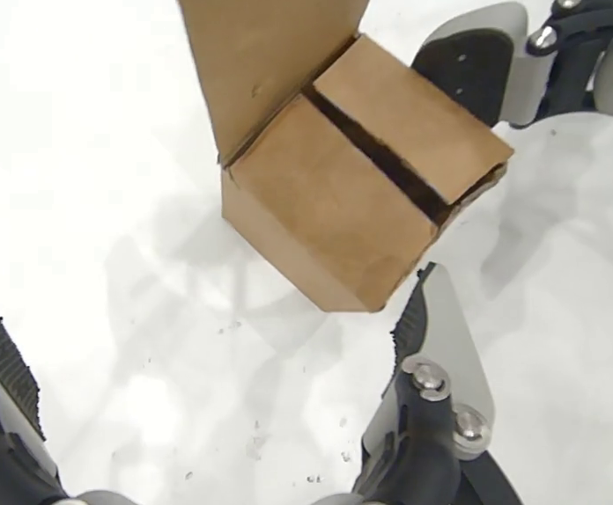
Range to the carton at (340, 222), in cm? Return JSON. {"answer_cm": 16.2}
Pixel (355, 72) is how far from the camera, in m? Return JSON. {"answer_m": 0.169}
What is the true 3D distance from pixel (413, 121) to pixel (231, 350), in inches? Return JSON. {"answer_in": 5.6}
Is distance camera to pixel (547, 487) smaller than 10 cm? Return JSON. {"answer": false}
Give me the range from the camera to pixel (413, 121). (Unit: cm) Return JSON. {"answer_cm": 16.9}
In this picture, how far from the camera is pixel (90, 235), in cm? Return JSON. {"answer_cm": 21.9}
